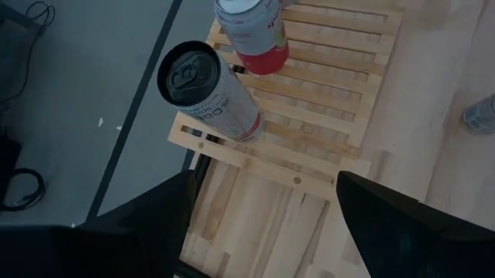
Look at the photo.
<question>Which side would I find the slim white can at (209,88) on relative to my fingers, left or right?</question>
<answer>left</answer>
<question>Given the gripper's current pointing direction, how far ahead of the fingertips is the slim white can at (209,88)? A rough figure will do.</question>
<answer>93 millimetres</answer>
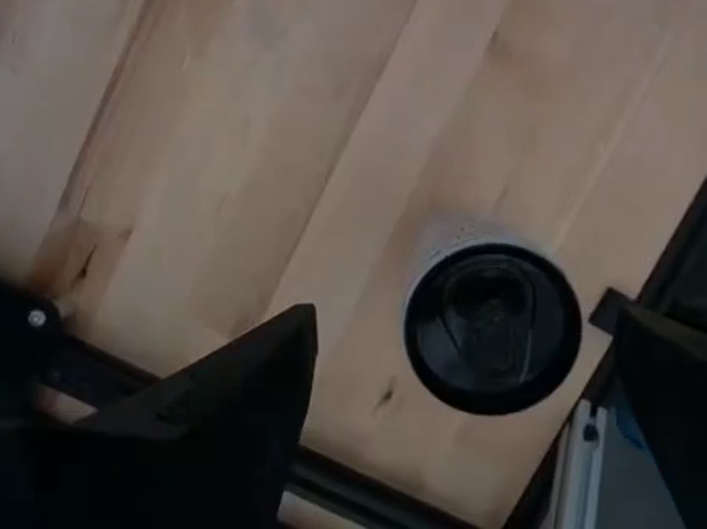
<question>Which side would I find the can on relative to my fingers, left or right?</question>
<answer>right</answer>
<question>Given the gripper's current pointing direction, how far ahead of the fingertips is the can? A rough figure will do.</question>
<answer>51 millimetres</answer>
